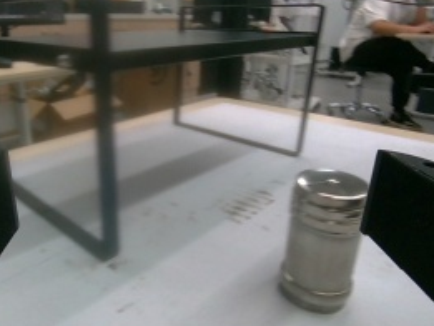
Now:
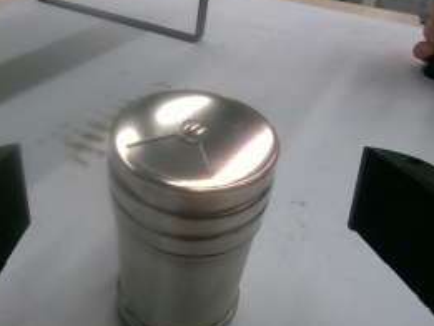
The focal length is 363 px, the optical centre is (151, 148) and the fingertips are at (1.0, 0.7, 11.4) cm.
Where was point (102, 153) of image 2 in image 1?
[248, 217]
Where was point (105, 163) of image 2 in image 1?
[251, 222]
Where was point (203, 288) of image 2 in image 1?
[334, 258]
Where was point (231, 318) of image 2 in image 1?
[348, 295]
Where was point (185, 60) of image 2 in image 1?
[291, 168]
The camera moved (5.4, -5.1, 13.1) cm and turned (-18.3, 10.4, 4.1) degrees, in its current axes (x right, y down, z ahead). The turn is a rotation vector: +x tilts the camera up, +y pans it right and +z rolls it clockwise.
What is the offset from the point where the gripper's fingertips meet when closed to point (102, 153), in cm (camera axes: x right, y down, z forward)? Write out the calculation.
Match in image 1: (248, 217)
Lens distortion: small
With the camera's turn undone = (248, 217) rotated by (18.3, -10.4, -4.1) degrees = (179, 95)
Disparity in x = 179 − 102 = 77 px
Pixels from centre = 179 − 151 = 28 px
Depth = (focal length × move right − pixels from centre × move ahead) / disparity = (363 × 5.4 − 28 × 13.1) / 77 = (1960.2 − 366.8) / 77 = 1593.4 / 77 = 20.7 cm
Right of the camera = (x − centre x) × depth / focal length = (102 − 151) × 20.7 / 363 = -2.8 cm
Down from the camera = (y − centre y) × depth / focal length = (153 − 148) × 20.7 / 363 = 0.3 cm
Offset = (right, down, depth) − fingertips = (-2.8, 0.3, 20.7) − (1.0, 0.7, 11.4) = (-3.8, -0.4, 9.3) cm
Is that point where the fingertips would close? no
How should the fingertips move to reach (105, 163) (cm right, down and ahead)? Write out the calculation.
Match in image 1: (251, 222)
Lens distortion: small
With the camera's turn undone = (251, 222) rotated by (18.3, -10.4, -4.1) degrees = (182, 99)
Disparity in x = 182 − 105 = 77 px
Pixels from centre = 182 − 151 = 31 px
Depth = (focal length × move right − pixels from centre × move ahead) / disparity = (363 × 5.4 − 31 × 13.1) / 77 = (1960.2 − 406.1) / 77 = 1554.1 / 77 = 20.2 cm
Right of the camera = (x − centre x) × depth / focal length = (105 − 151) × 20.2 / 363 = -2.6 cm
Down from the camera = (y − centre y) × depth / focal length = (163 − 148) × 20.2 / 363 = 0.8 cm
Offset = (right, down, depth) − fingertips = (-2.6, 0.8, 20.2) − (1.0, 0.7, 11.4) = (-3.6, 0.1, 8.8) cm
Is that point where the fingertips would close? no
